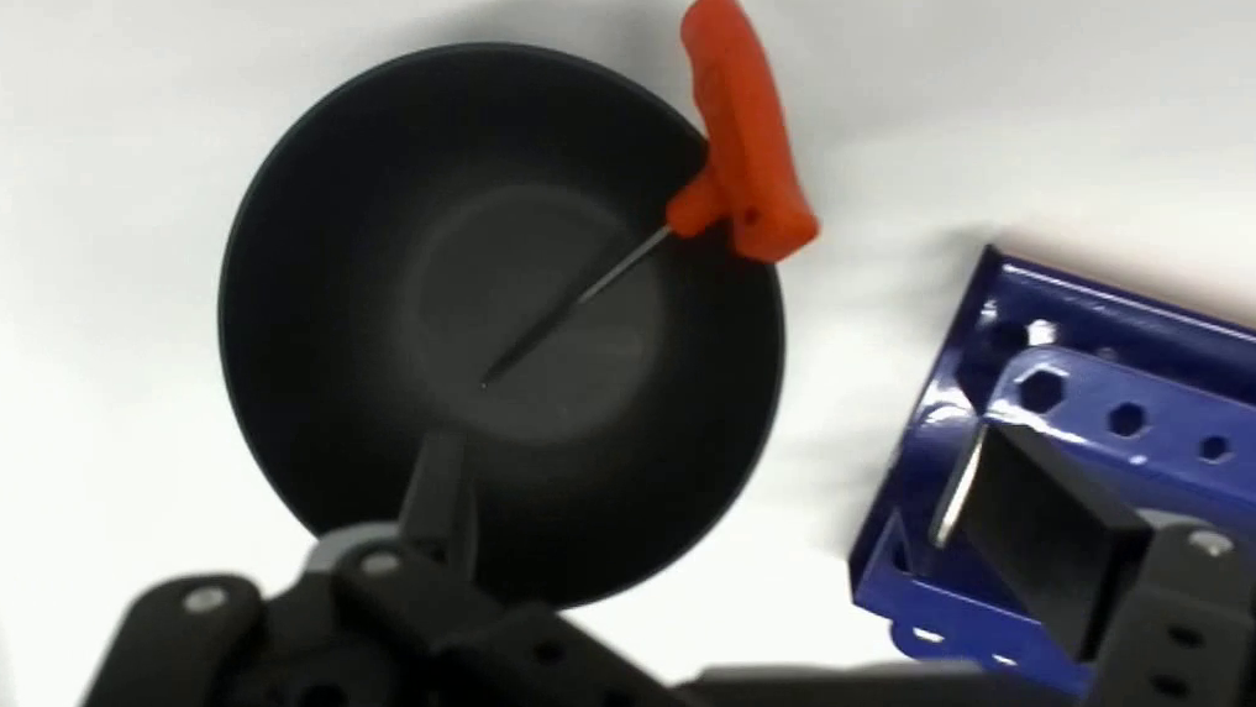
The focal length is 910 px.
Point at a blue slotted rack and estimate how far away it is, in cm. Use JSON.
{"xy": [1243, 428], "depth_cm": 27.7}
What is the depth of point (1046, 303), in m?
0.303
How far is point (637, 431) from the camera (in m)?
0.347
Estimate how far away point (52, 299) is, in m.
0.413
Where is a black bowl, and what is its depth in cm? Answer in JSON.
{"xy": [439, 273], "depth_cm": 35.7}
